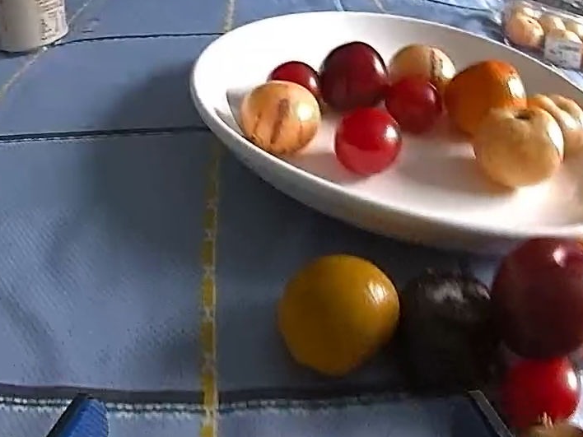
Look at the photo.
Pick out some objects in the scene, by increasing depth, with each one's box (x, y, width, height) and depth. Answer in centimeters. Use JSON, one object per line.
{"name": "red tomato", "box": [497, 358, 83, 72], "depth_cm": 14.5}
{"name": "orange fruit", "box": [278, 254, 121, 122], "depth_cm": 14.9}
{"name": "red tomato", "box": [334, 107, 68, 68], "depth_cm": 21.8}
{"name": "orange fruit", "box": [444, 60, 81, 77], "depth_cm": 24.4}
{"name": "red tomato", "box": [268, 61, 51, 39], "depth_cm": 25.7}
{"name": "red tomato", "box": [385, 75, 58, 59], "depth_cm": 25.7}

